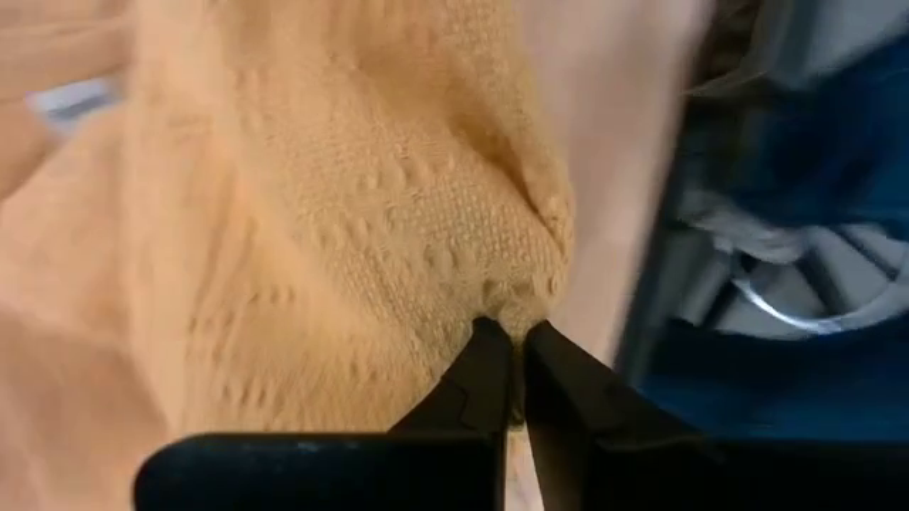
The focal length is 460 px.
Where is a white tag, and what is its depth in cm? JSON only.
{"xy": [67, 101], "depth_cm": 18.8}
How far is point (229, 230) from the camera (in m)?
0.17
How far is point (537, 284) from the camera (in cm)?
10.8
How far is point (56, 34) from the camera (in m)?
0.19
